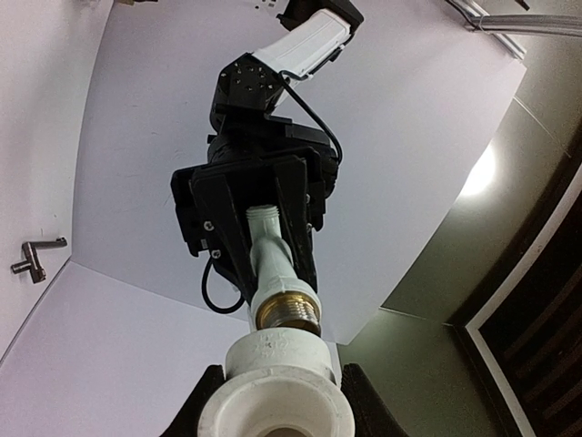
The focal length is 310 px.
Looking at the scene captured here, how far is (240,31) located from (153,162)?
14.08 inches

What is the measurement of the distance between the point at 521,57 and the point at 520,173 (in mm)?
785

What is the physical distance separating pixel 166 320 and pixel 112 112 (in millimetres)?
585

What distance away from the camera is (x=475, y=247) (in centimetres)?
135.1

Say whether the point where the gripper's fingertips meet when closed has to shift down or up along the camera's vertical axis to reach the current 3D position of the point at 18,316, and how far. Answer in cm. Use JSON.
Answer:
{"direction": "down", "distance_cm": 17.1}

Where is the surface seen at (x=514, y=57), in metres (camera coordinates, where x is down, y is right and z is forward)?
(-0.415, 0.593, 0.583)

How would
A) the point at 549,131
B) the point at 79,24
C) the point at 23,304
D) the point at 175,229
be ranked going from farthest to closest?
the point at 549,131, the point at 175,229, the point at 23,304, the point at 79,24

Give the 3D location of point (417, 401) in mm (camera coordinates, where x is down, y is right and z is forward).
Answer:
(743, 543, 1049)

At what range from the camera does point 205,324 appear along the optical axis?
891 millimetres

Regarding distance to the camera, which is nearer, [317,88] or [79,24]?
[79,24]

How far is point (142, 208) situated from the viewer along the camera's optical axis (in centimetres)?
74.9

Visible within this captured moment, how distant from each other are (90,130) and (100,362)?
22.15 inches

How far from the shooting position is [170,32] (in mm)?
545

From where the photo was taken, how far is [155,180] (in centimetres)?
71.4

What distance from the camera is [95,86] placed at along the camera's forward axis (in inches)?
22.77

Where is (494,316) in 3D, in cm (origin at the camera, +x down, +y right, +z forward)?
(56.9, 123.0, 149.5)

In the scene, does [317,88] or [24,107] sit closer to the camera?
[24,107]

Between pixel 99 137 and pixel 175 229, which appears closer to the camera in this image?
pixel 99 137

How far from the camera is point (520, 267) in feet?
4.57

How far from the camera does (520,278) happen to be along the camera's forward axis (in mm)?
1393

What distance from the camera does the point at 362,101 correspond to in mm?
647

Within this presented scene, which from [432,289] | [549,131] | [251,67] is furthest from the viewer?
[432,289]

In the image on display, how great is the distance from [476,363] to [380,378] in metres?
0.76

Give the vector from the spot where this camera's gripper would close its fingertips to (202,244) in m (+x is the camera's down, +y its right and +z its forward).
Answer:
(-0.034, -0.058, 0.114)

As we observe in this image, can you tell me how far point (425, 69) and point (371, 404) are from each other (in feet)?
2.40

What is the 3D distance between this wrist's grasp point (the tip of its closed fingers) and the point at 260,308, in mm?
33

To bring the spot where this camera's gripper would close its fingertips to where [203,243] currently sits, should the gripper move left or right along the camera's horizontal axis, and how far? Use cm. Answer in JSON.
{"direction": "left", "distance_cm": 5.7}
